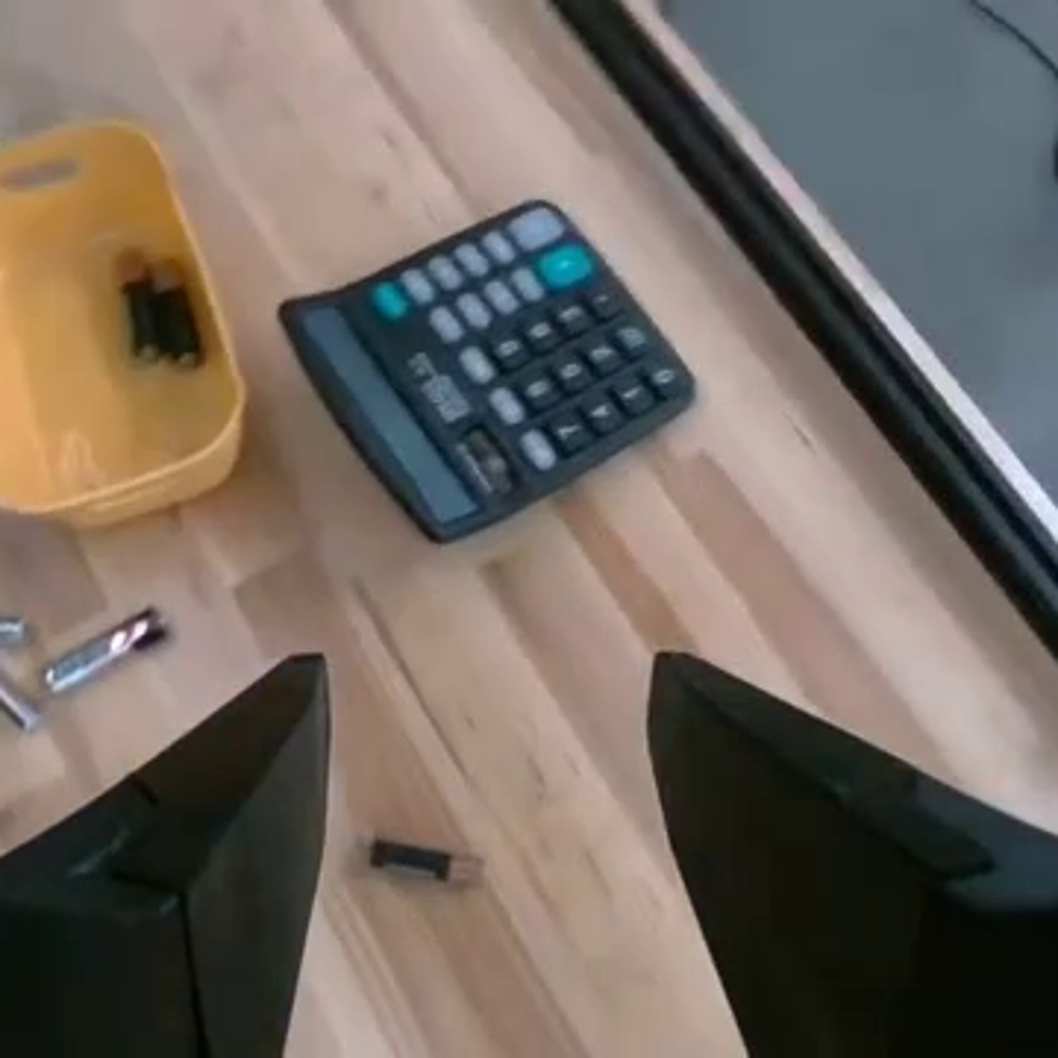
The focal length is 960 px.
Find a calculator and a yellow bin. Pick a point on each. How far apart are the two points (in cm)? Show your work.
Calculator: pixel (495, 368), depth ≈ 39.2 cm
Yellow bin: pixel (95, 436), depth ≈ 40.7 cm
Gap across the image ≈ 17.1 cm
Depth gap = 40.7 − 39.2 = 1.5 cm
Distance = √(gap across the image² + depth gap²) = √(17.1² + 1.5²) = 17.2 cm
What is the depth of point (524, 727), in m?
0.379
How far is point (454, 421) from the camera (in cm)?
38.0
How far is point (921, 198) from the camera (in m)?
1.450
